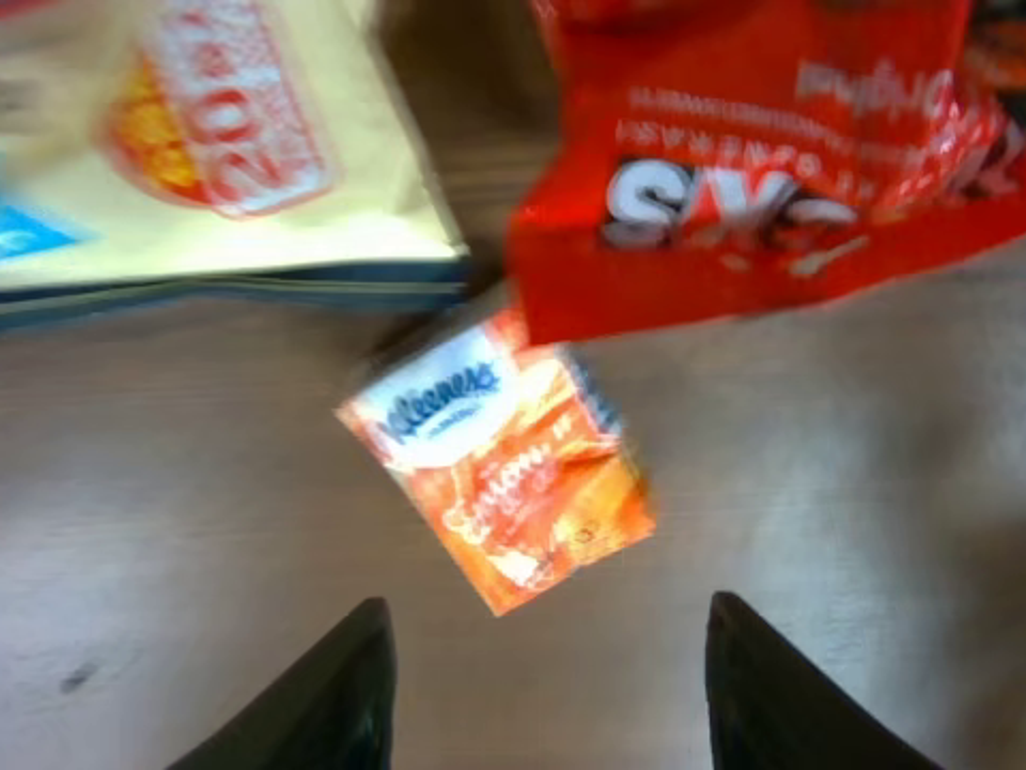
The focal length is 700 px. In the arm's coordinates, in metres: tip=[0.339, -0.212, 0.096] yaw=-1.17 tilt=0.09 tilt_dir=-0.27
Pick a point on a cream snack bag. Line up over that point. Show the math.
Cream snack bag: at (242, 174)
Where the gripper would land: (533, 408)
Error right in the picture ≈ -0.055 m
Error up in the picture ≈ 0.055 m
Picture right, in the arm's axes = (cos(yaw), sin(yaw)) = (cos(-1.17), sin(-1.17)) = (0.390, -0.921)
Picture up, in the arm's axes = (-sin(yaw), cos(yaw)) = (0.921, 0.390)
Move = error right * picture right + error up * picture up = -0.055 * (0.390, -0.921) + 0.055 * (0.921, 0.390) = (0.029, 0.072) m
Target = tip + move = (0.339, -0.212) + (0.029, 0.072) = (0.368, -0.140) m
Length of the move = sqrt(0.029^2 + 0.072^2) = 0.078 m
Already lined up (within 0.02 m)? 0.078 >= 0.02, so no
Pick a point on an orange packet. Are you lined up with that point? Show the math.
Orange packet: at (484, 420)
Where the gripper would land: (533, 408)
Error right in the picture ≈ -0.012 m
Error up in the picture ≈ -0.003 m
Picture right, in the arm's axes = (cos(yaw), sin(yaw)) = (cos(-1.17), sin(-1.17)) = (0.390, -0.921)
Picture up, in the arm's axes = (-sin(yaw), cos(yaw)) = (0.921, 0.390)
Move = error right * picture right + error up * picture up = -0.012 * (0.390, -0.921) + (-0.003) * (0.921, 0.390) = (-0.007, 0.010) m
Target = tip + move = (0.339, -0.212) + (-0.007, 0.010) = (0.332, -0.202) m
Length of the move = sqrt((-0.007)^2 + 0.010^2) = 0.012 m
Lined up (within 0.02 m)? 0.012 < 0.02, so yes
